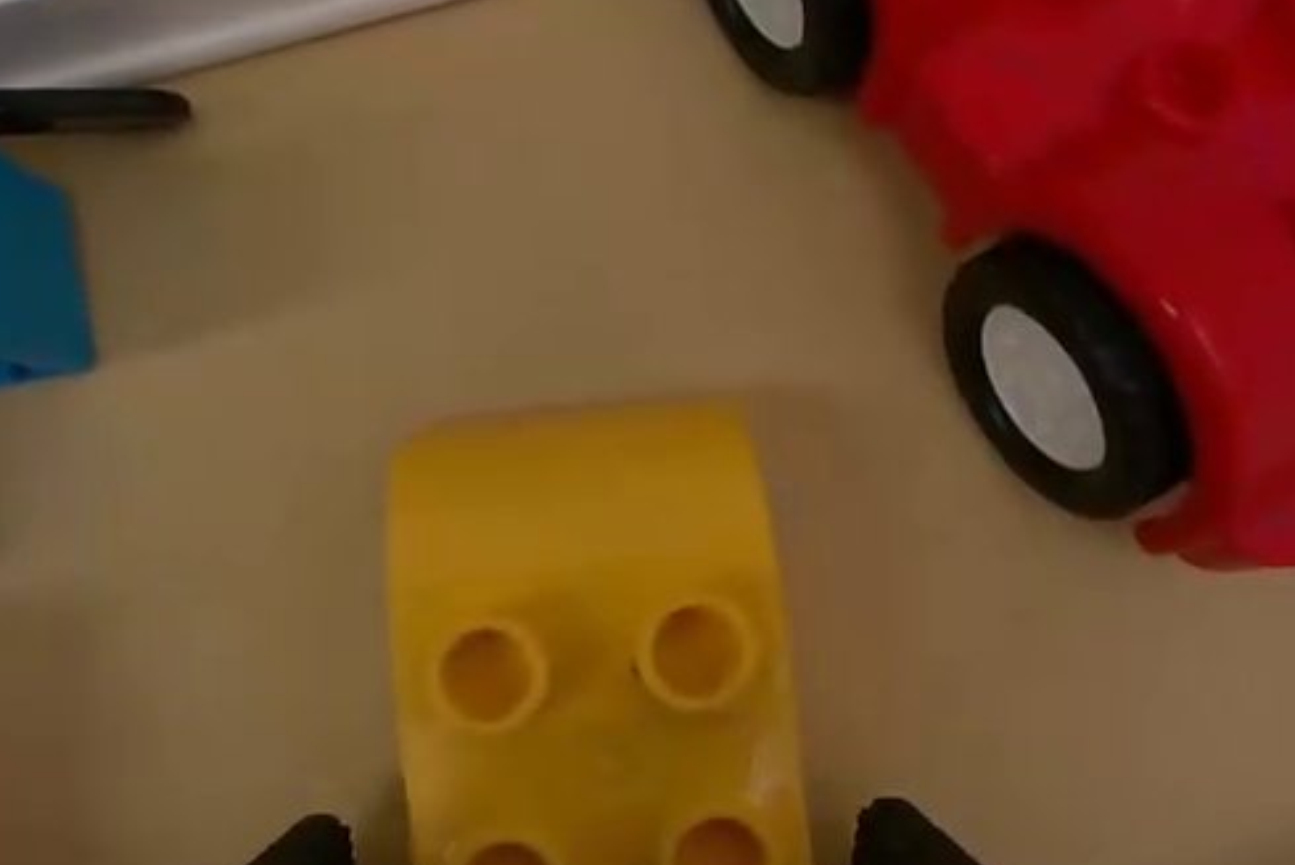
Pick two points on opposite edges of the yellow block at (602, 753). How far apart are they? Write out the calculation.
True size ≈ 3.1 cm
Endpoints: (404, 775), (798, 732)
Size in the image = √((798 - 404)² + (775 - 732)²) = 396 px
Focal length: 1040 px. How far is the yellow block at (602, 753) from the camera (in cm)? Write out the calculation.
Distance = focal length · true size / size in the image = 1040 · 3.1 / 396 = 8.1 cm
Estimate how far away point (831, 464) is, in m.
0.107
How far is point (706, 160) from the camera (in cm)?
11.0
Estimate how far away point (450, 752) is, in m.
0.081
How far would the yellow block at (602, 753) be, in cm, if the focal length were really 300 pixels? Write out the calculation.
Distance = focal length · true size / size in the image = 300 · 3.1 / 396 = 2.3 cm
